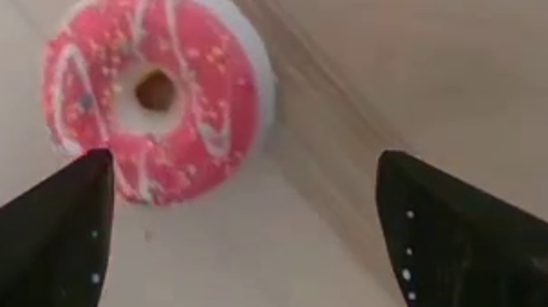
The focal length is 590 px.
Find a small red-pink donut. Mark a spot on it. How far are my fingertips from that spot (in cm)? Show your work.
Where the fingertips would meet: at (256, 173), depth ≈ 10.9 cm
Small red-pink donut: at (156, 27), depth ≈ 10.8 cm
Forward = object depth − fingertip depth = 10.8 − 10.9 = -0.1 cm
Right of the fingertips ≈ -1.9 cm
Down from the fingertips ≈ -2.7 cm
Straight-line distance = √(forward² + right² + down²) = √((-0.1)² + (-1.9)² + (-2.7)²) = 3.3 cm
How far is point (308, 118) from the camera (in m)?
0.121
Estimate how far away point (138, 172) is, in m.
0.113
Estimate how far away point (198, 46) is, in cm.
10.7
